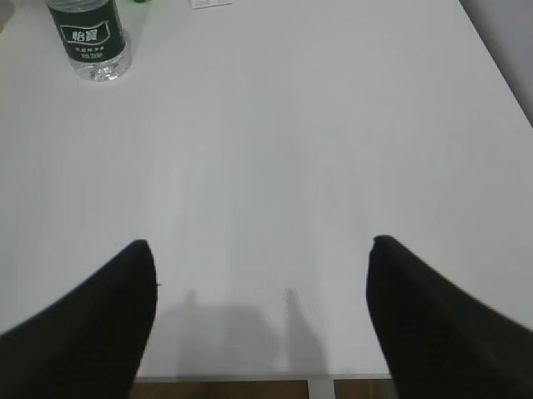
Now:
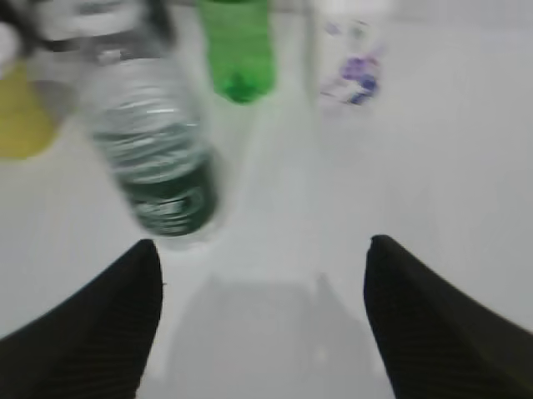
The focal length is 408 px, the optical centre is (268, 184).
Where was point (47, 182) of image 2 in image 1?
[12, 62]
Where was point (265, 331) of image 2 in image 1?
[165, 113]
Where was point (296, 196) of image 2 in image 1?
[181, 53]
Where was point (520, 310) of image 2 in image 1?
[307, 89]
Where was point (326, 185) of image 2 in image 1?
[200, 46]
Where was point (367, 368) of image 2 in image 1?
[222, 120]
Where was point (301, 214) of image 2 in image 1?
[184, 61]
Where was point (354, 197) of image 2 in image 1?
[217, 50]
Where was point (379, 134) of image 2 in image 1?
[234, 20]
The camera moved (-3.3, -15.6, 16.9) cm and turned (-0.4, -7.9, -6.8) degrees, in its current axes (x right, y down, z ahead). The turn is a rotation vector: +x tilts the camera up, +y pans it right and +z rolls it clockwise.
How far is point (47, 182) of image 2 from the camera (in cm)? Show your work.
Match in image 1: (12, 62)
Lens distortion: small
With the camera's turn undone = (12, 62) rotated by (0.4, 7.9, 6.8) degrees = (99, 43)
Disparity in y = 43 - 182 = -139 px
Pixels from centre = 43 - 184 = -141 px
Depth = (focal length · move down - pixels from centre · move ahead) / disparity = (408 · (-15.6) - (-141) · 16.9) / (-139) = (-6364.8 - (-2382.9)) / (-139) = -3981.9 / (-139) = 28.6 cm
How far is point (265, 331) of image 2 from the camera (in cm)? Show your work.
Match in image 1: (165, 113)
Lens distortion: small
With the camera's turn undone = (165, 113) rotated by (0.4, 7.9, 6.8) degrees = (232, 104)
Disparity in y = 104 - 331 = -227 px
Pixels from centre = 104 - 184 = -80 px
Depth = (focal length · move down - pixels from centre · move ahead) / disparity = (408 · (-15.6) - (-80) · 16.9) / (-227) = (-6364.8 - (-1352)) / (-227) = -5012.8 / (-227) = 22.1 cm
